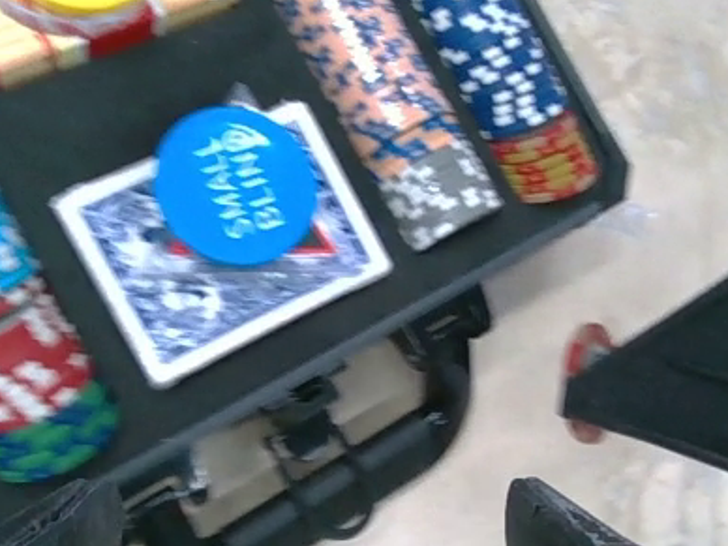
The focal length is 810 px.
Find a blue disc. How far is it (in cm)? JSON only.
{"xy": [237, 184], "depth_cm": 24.4}
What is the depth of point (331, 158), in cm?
27.4
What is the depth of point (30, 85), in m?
0.251
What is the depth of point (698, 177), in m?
0.408
